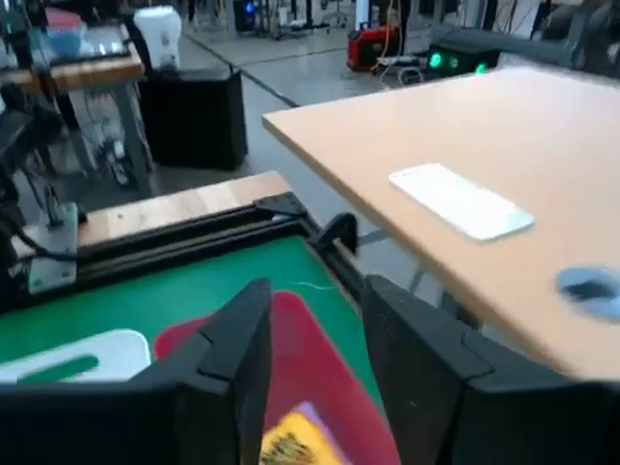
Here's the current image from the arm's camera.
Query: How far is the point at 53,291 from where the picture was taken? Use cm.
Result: 44.9 centimeters
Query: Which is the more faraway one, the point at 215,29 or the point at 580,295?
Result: the point at 215,29
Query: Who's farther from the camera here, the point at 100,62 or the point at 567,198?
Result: the point at 100,62
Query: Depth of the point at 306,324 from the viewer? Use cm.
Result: 36.1 centimeters
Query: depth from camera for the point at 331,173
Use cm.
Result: 66.6 centimeters
